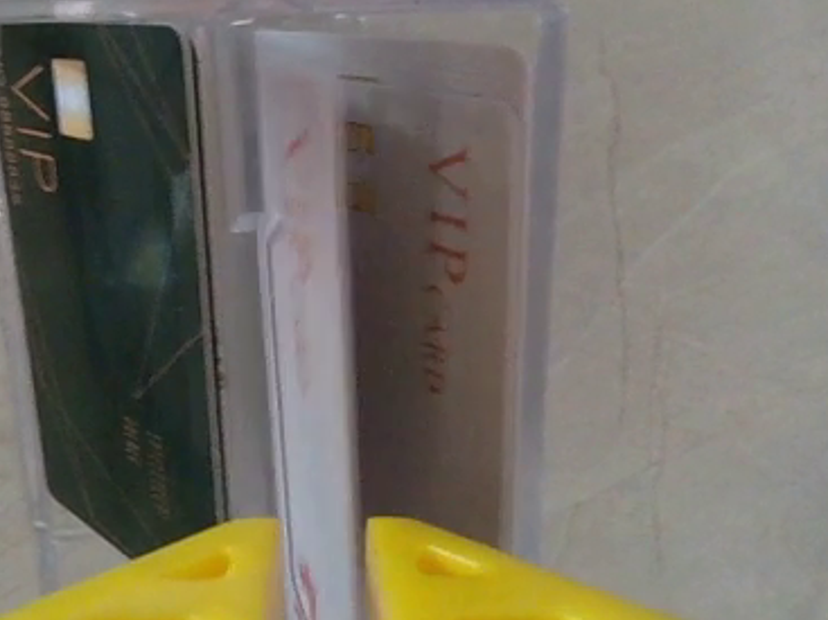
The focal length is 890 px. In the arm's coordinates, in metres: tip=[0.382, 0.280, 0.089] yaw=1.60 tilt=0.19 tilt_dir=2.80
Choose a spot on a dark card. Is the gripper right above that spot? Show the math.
Dark card: at (113, 296)
Going straight down, the gripper lands at: (312, 469)
Gap right in the picture ≈ -0.027 m
Gap up in the picture ≈ 0.016 m
Picture right, in the arm's axes = (cos(yaw), sin(yaw)) = (cos(1.60), sin(1.60)) = (-0.029, 1.000)
Picture up, in the arm's axes = (-sin(yaw), cos(yaw)) = (-1.000, -0.029)
Move = gap right × picture right + gap up × picture up = -0.027 × (-0.029, 1.000) + 0.016 × (-1.000, -0.029) = (-0.015, -0.027) m
Goal = tip + move = (0.382, 0.280) + (-0.015, -0.027) = (0.367, 0.253) m
Distance to move = √((-0.015)² + (-0.027)²) = 0.031 m
Lined up (within 0.02 m)? 0.031 ≥ 0.02, so no
